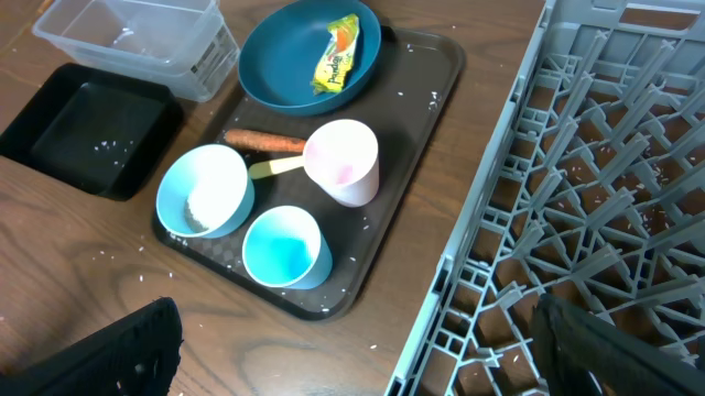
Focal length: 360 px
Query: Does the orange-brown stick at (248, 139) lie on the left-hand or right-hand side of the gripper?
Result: left
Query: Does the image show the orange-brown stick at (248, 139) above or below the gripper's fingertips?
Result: above
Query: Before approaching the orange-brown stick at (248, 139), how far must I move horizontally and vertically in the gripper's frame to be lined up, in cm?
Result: left: 13.4 and down: 5.4
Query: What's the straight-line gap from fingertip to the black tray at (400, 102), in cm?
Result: 41.1
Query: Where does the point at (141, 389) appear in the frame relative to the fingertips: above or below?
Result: below
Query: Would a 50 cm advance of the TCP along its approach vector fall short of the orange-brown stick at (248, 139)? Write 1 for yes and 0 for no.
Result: 0
